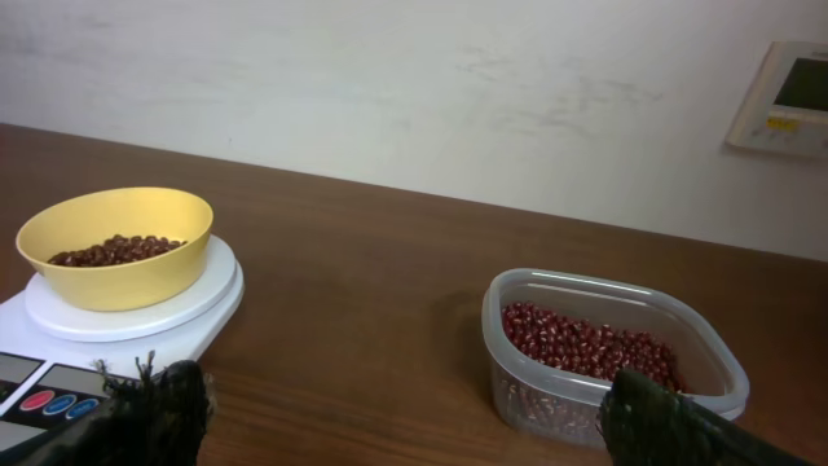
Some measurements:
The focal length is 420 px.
### Relative to my gripper, is the scale at (53, 364) on the left or the right?
(a) left
(b) right
(a) left

### how far ahead along the gripper direction is the bowl at (115, 245)
(a) 23 cm
(b) 14 cm
(a) 23 cm

### Left or right: which way must the jaws travel to line up with the bowl at (115, 245)?
(a) left
(b) right
(a) left

### What's the depth to the scale at (53, 364)?
(a) 27 cm
(b) 11 cm
(c) 17 cm
(a) 27 cm

